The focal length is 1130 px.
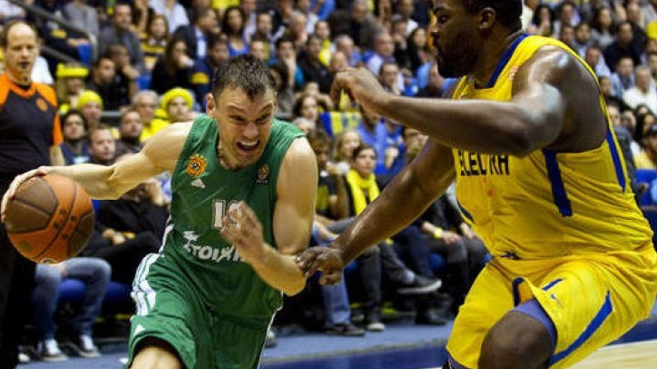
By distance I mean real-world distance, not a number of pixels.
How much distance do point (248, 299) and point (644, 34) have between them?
13.4 m

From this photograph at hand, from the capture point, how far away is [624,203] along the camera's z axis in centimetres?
362

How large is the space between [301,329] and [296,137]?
186 inches

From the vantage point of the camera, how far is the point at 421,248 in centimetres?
901

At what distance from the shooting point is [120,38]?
34.9ft

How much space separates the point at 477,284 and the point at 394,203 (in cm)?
39

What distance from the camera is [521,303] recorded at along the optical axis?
11.2 feet

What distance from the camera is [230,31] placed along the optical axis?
36.9ft

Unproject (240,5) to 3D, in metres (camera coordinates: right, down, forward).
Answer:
(-0.95, -1.91, 12.10)

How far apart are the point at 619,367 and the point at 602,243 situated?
399 centimetres

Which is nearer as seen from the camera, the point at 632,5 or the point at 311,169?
the point at 311,169

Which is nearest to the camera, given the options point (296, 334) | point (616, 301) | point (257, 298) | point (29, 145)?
point (616, 301)

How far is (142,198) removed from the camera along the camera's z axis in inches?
309

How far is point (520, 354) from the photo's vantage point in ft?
10.5

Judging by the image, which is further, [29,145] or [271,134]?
[29,145]

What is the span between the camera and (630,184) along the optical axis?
3728mm

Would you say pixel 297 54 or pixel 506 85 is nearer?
pixel 506 85

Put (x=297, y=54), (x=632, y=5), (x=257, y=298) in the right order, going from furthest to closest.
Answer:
(x=632, y=5)
(x=297, y=54)
(x=257, y=298)

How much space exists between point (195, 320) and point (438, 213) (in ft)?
18.3

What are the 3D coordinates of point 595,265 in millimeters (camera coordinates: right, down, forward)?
(827, 251, 3499)

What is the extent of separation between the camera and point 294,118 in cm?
949

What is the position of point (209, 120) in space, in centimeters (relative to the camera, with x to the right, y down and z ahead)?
(-45, -24, 426)

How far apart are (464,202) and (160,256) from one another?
119 cm
